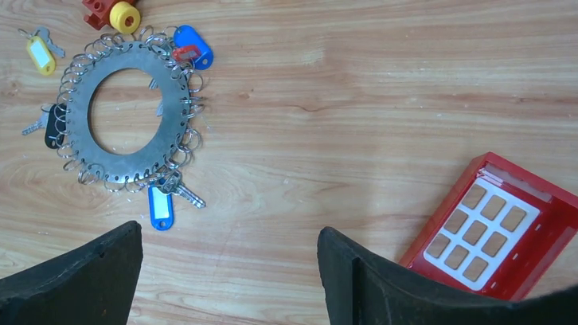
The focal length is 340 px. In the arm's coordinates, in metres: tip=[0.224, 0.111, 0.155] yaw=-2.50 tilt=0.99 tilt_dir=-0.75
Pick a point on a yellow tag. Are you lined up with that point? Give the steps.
Yellow tag: at (38, 51)
Spot straight below the gripper: (284, 224)
Offset right in the image: about -0.265 m
Offset up in the image: about 0.189 m
Image right, in the arm's axes = (cos(yaw), sin(yaw)) = (cos(-2.50), sin(-2.50)) = (-0.801, -0.598)
Image up, in the arm's axes = (-sin(yaw), cos(yaw)) = (0.598, -0.801)
Move = offset right * image right + offset up * image up = -0.265 * (-0.801, -0.598) + 0.189 * (0.598, -0.801) = (0.325, 0.007) m
Goal = tip + move = (0.224, 0.111) + (0.325, 0.007) = (0.549, 0.118) m
Distance to move = sqrt(0.325^2 + 0.007^2) = 0.325 m
Lined up (within 0.02 m)? 0.325 >= 0.02, so no
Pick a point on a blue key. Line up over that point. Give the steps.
Blue key: at (185, 36)
Spot straight below the gripper: (284, 224)
Offset right in the image: about -0.087 m
Offset up in the image: about 0.173 m
Image right, in the arm's axes = (cos(yaw), sin(yaw)) = (cos(-2.50), sin(-2.50)) = (-0.801, -0.598)
Image up, in the arm's axes = (-sin(yaw), cos(yaw)) = (0.598, -0.801)
Move = offset right * image right + offset up * image up = -0.087 * (-0.801, -0.598) + 0.173 * (0.598, -0.801) = (0.173, -0.087) m
Goal = tip + move = (0.224, 0.111) + (0.173, -0.087) = (0.397, 0.024) m
Distance to move = sqrt(0.173^2 + (-0.087)^2) = 0.194 m
Lined up before moving (within 0.02 m)? 0.194 >= 0.02, so no
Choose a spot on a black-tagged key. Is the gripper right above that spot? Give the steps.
Black-tagged key: at (55, 125)
Spot straight below the gripper: (284, 224)
Offset right in the image: about -0.240 m
Offset up in the image: about 0.105 m
Image right, in the arm's axes = (cos(yaw), sin(yaw)) = (cos(-2.50), sin(-2.50)) = (-0.801, -0.598)
Image up, in the arm's axes = (-sin(yaw), cos(yaw)) = (0.598, -0.801)
Move = offset right * image right + offset up * image up = -0.240 * (-0.801, -0.598) + 0.105 * (0.598, -0.801) = (0.255, 0.059) m
Goal = tip + move = (0.224, 0.111) + (0.255, 0.059) = (0.479, 0.170) m
Distance to move = sqrt(0.255^2 + 0.059^2) = 0.262 m
Lined up (within 0.02 m)? 0.262 >= 0.02, so no
